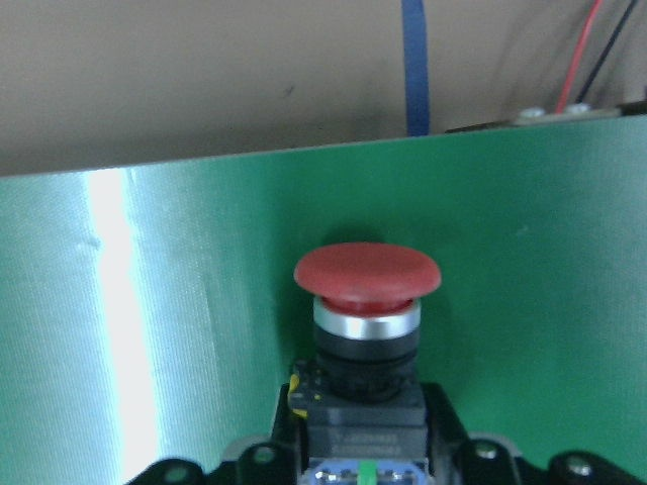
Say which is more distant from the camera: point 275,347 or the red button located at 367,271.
Point 275,347.
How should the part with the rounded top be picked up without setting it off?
Grip it by the dark body below the metal ring and avoid pressing down on the top.
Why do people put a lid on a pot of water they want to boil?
To keep the heat in
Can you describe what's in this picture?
A red mushroom-shaped push button with a silver collar and a dark body sits in front of a shiny green surface, with dark gripper parts at the bottom edge and red and black wires at the top right.
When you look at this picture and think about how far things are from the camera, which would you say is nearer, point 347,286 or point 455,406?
Point 347,286.
